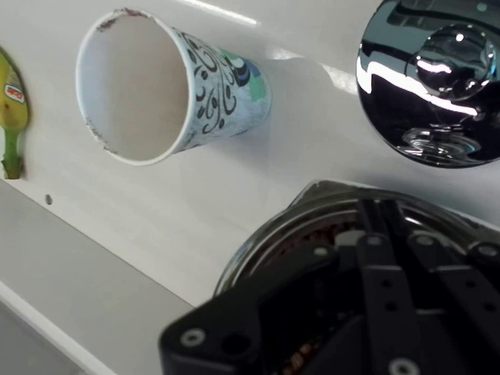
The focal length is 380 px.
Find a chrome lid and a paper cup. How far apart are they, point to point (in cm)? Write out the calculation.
Chrome lid: pixel (466, 63), depth ≈ 24.1 cm
Paper cup: pixel (172, 94), depth ≈ 27.3 cm
Gap across the image ≈ 19.7 cm
Depth gap = 27.3 − 24.1 = 3.2 cm
Straight-line distance = √(gap across the image² + depth gap²) = √(19.7² + 3.2²) = 20.0 cm
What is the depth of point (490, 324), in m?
0.081
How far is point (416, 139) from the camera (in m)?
0.263
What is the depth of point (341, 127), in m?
0.298
